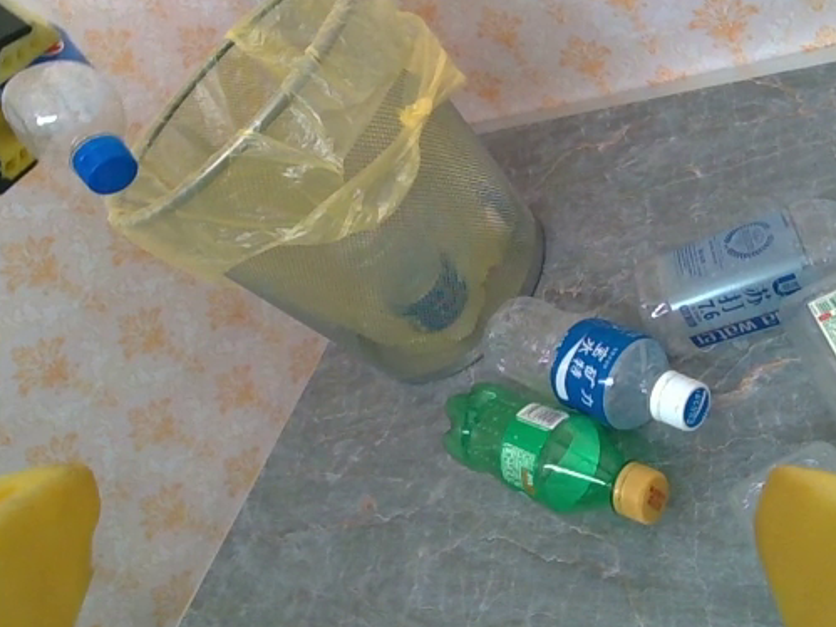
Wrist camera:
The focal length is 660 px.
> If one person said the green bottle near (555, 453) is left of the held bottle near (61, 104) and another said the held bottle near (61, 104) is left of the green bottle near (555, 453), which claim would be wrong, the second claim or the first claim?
The first claim
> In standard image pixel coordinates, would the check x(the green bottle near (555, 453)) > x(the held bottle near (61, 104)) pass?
Yes
